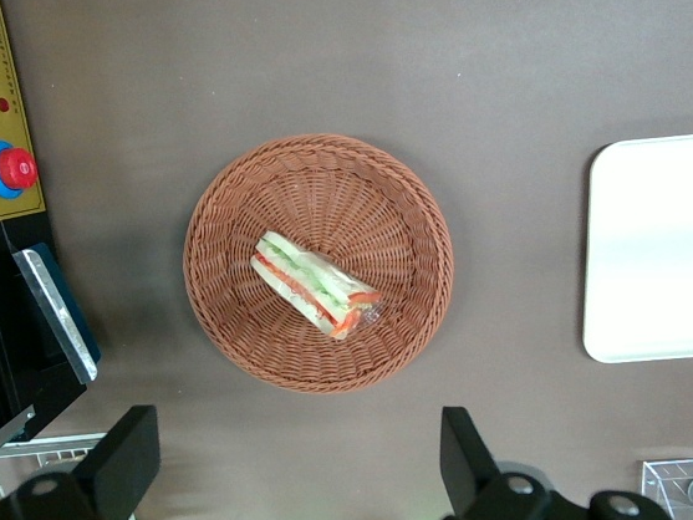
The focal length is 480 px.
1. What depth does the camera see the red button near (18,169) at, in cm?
~50.2 centimeters.
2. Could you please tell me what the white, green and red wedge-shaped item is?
It is a sandwich with red and green filling.
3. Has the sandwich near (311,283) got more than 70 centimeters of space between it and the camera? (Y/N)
N.
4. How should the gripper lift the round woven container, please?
Gently by the rim, keeping it level.
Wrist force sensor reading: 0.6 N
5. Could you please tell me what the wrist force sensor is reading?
0.6 N
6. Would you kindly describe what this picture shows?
A top-down view of a grey surface with a sandwich in a round wicker basket, a white tray on the right, a red button on a yellow panel on the left, and black gripper fingers at the bottom.
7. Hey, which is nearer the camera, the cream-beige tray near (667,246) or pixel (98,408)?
The cream-beige tray near (667,246).
